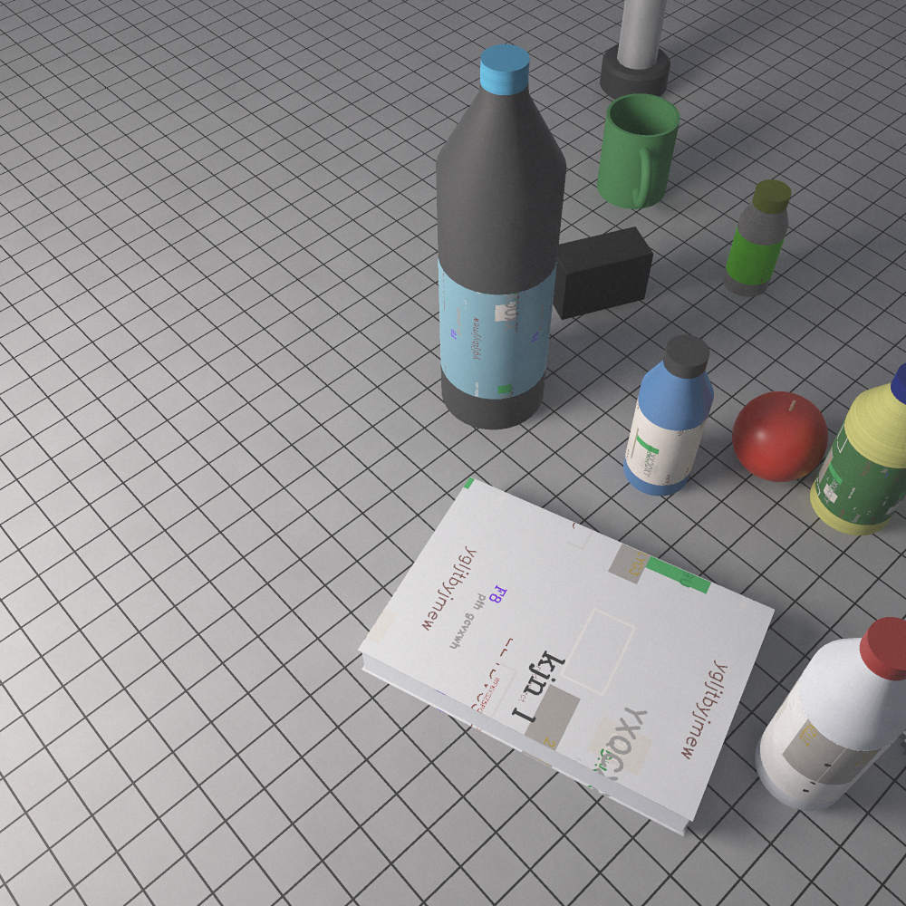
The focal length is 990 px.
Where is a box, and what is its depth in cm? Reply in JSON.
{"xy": [602, 273], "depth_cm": 86.8}
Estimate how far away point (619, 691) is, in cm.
65.2
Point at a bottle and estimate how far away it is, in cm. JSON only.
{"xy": [836, 718], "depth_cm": 53.9}
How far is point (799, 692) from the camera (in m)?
0.571
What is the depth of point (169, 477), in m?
0.798
